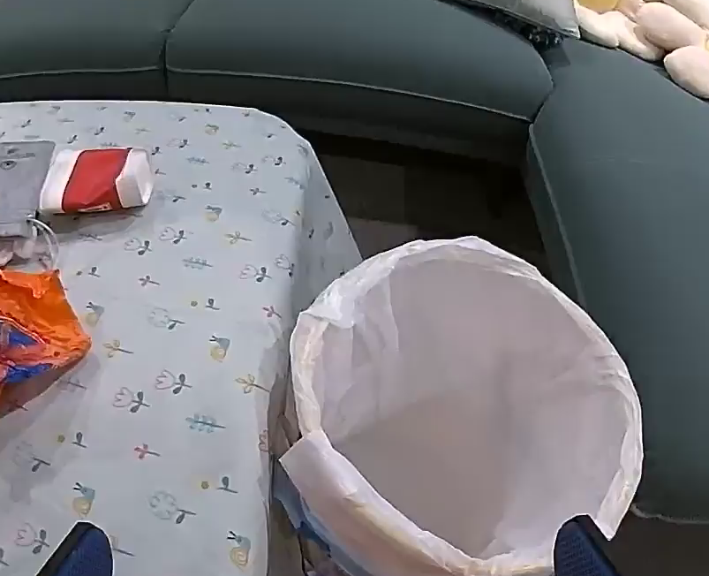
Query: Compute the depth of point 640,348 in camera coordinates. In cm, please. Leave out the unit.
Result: 56.1
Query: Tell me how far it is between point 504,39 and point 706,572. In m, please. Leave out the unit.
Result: 1.076
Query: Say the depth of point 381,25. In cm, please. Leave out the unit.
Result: 92.2
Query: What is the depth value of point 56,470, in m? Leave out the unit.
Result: 0.279
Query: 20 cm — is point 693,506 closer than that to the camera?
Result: No.
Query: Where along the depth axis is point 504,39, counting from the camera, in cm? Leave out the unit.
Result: 97.9
